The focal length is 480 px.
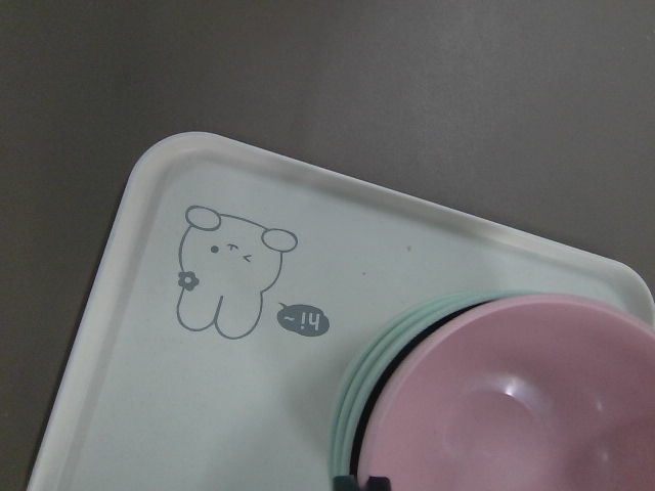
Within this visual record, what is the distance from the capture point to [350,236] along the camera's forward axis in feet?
0.852

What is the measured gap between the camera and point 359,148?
0.268m

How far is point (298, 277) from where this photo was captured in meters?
0.252

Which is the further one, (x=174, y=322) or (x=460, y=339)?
(x=174, y=322)

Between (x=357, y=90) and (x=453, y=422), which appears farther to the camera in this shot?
(x=357, y=90)

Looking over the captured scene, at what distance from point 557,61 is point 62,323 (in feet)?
1.052

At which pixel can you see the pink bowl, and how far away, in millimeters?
[512,399], 217 millimeters

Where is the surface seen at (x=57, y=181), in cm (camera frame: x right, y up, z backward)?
(-13.4, 3.3, -23.7)

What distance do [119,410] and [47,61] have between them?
7.04 inches

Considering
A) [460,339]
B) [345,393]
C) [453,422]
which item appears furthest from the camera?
[345,393]

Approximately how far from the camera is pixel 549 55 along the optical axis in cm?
29.8

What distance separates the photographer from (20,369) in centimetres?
22.6

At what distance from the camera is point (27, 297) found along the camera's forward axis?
22.9cm

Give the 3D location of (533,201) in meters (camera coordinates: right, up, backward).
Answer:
(0.124, 0.028, -0.286)

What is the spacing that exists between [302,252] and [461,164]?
108mm

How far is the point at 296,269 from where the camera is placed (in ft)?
0.829

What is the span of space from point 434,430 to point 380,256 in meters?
0.094

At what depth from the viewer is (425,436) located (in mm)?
208
